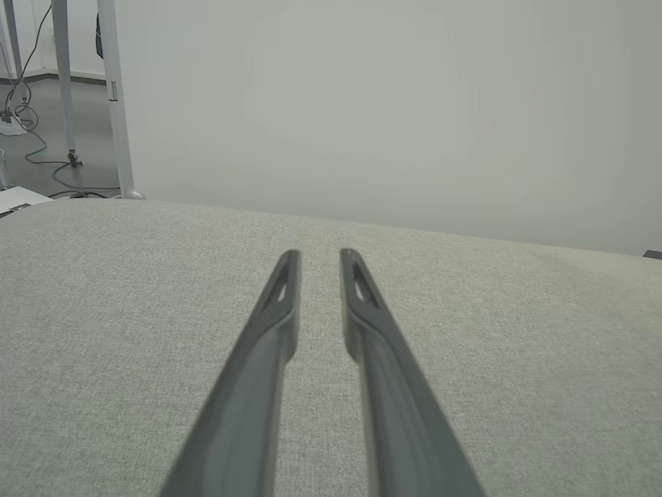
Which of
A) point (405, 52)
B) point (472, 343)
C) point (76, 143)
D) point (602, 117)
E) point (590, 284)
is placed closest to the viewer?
point (472, 343)

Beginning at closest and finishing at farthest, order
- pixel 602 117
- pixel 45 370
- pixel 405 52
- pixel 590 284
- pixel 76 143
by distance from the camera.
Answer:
pixel 45 370 → pixel 590 284 → pixel 405 52 → pixel 602 117 → pixel 76 143

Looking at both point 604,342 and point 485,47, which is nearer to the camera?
point 604,342

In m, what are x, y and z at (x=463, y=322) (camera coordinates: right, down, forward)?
(0.115, 0.063, 0.302)

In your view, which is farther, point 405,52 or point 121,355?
point 405,52

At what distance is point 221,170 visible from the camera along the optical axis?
0.566 m

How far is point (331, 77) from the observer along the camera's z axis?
19.60 inches

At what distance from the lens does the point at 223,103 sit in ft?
1.652

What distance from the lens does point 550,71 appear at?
0.518 m

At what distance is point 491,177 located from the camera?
606 mm

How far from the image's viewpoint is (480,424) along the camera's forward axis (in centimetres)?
22.3

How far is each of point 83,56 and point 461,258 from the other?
2.637 m

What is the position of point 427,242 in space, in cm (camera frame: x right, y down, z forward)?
(11.7, -0.8, 42.2)

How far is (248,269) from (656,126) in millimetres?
718

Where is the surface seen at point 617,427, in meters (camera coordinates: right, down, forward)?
(0.199, 0.124, 0.240)

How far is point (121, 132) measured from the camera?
51.7cm

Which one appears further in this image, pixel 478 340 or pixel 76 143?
pixel 76 143

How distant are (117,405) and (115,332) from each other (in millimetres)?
57

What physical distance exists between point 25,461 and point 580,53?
754 millimetres

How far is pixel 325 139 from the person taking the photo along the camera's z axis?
1.802 ft

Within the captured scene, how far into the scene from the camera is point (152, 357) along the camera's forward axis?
0.215 m

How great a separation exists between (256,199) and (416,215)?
0.973 feet

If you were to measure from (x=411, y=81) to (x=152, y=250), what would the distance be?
43.8 centimetres
